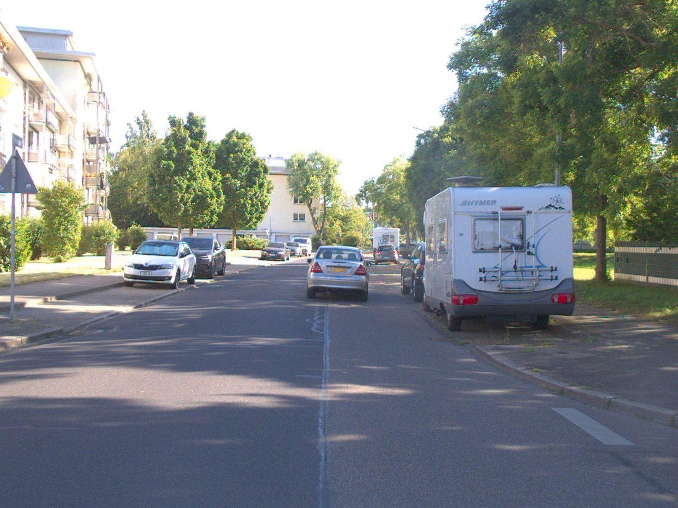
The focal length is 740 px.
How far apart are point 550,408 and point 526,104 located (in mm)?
11130

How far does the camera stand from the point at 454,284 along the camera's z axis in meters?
13.4

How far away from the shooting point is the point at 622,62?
633 inches

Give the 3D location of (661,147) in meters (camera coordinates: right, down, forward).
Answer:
(7.70, -2.43, 17.78)

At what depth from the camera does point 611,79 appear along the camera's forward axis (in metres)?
14.1

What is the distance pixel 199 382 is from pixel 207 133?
59234 millimetres

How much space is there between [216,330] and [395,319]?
456 cm

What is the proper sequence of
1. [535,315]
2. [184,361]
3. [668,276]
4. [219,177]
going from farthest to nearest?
[219,177] → [668,276] → [535,315] → [184,361]

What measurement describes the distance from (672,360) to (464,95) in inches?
695

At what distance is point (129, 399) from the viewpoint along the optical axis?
7059 millimetres

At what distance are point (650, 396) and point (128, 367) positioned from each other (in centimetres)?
584

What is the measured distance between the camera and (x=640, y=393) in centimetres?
798

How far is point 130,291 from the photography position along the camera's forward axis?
21.4 meters

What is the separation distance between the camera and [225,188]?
2883 inches

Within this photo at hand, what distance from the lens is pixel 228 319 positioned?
14430 mm

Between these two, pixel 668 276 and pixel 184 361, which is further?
pixel 668 276

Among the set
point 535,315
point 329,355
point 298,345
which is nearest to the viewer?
point 329,355

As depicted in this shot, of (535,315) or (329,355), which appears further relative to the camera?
(535,315)

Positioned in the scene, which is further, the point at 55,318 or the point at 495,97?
the point at 495,97

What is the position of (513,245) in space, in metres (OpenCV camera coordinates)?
(3.15, -0.15, 13.42)

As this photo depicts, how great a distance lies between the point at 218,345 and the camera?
1069 cm

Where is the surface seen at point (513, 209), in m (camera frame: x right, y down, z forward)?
(3.15, -0.76, 13.47)

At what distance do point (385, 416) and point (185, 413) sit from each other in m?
1.79
